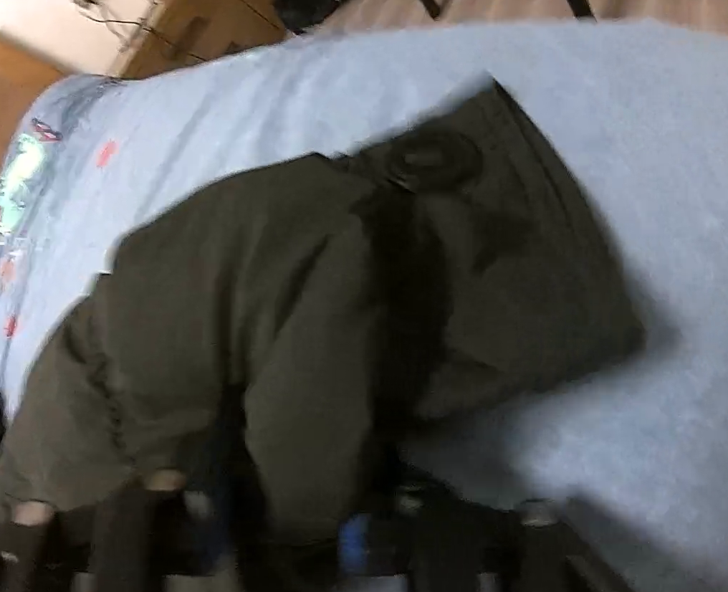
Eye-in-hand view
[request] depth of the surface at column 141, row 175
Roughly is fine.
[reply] 32 centimeters
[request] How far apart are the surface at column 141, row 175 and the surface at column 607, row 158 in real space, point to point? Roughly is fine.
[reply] 34 centimeters
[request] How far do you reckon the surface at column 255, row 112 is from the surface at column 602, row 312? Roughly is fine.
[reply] 22 centimeters
